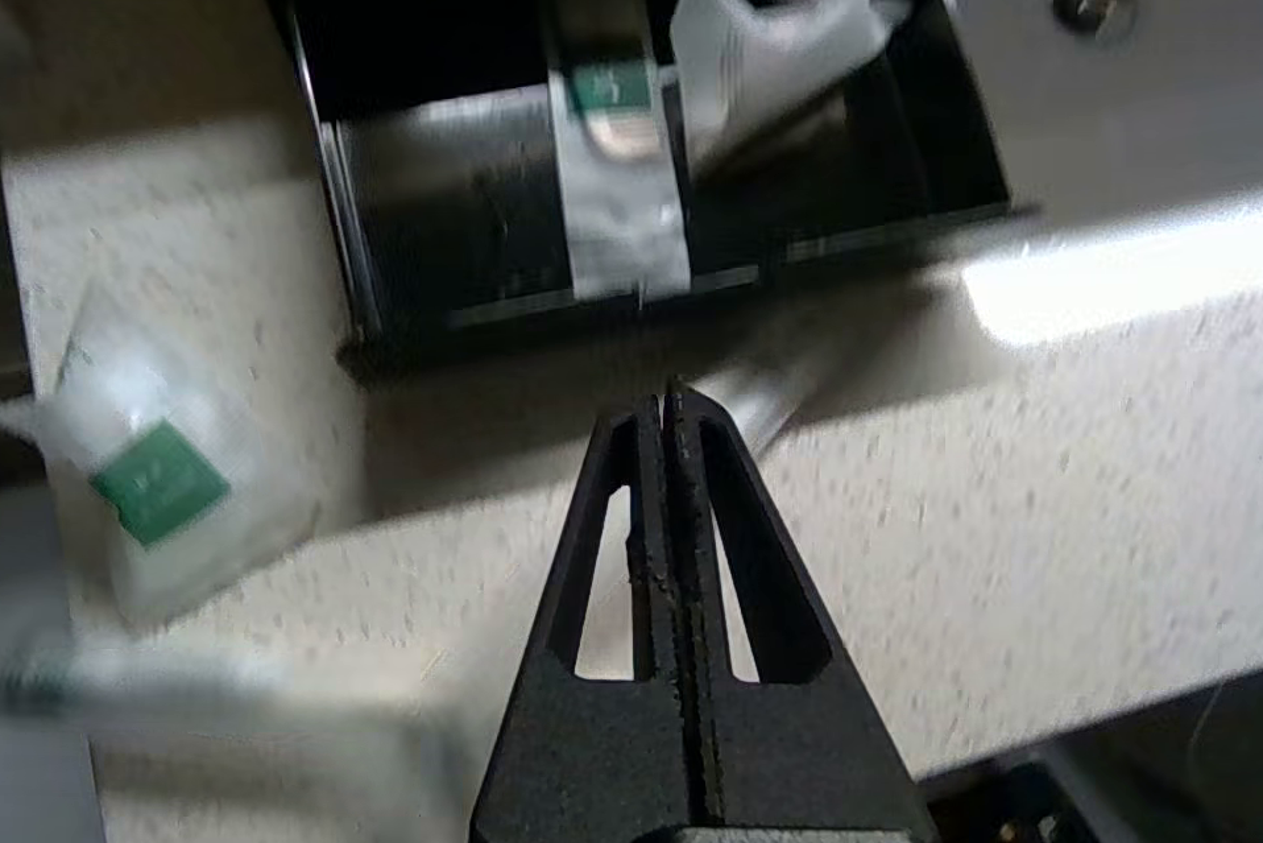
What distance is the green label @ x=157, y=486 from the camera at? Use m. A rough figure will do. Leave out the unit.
0.24

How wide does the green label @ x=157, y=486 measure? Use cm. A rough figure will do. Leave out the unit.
3

